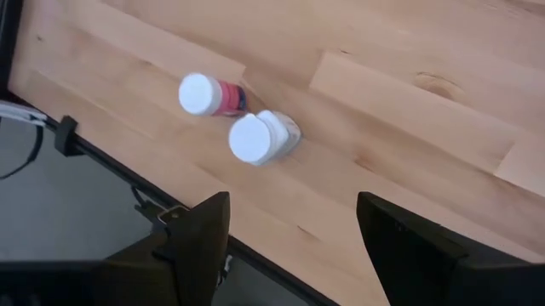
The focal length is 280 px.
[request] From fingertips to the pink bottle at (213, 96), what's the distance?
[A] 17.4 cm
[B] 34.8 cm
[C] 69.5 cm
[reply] A
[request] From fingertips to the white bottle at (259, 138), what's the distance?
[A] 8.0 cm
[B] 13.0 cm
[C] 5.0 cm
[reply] B
